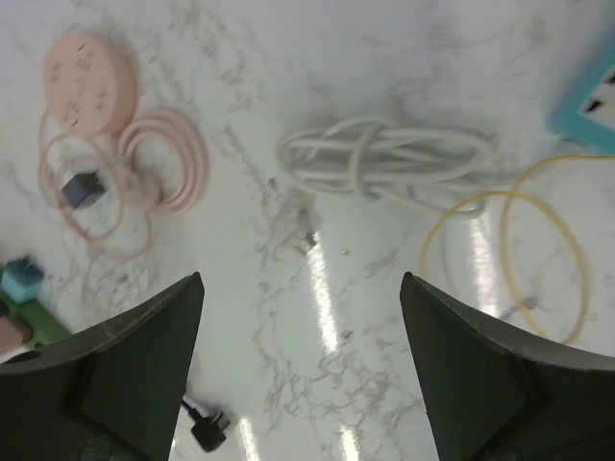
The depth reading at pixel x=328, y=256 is 0.359 meters.
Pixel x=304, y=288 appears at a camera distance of 0.375 meters.
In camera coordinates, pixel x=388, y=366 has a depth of 0.362 meters.
